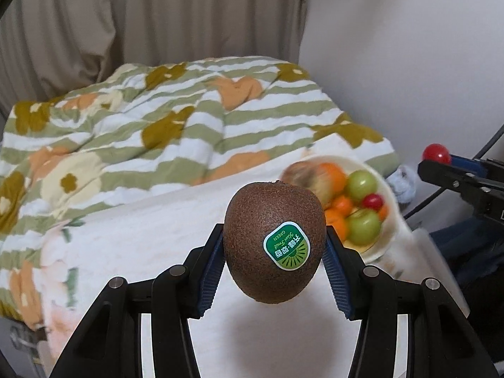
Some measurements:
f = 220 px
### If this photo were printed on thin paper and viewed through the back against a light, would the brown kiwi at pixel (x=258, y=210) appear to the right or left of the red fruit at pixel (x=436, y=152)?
right

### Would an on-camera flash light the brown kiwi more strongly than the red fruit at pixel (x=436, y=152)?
yes

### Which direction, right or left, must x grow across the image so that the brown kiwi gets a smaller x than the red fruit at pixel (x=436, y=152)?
right

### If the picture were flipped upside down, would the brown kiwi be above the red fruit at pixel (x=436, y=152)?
yes

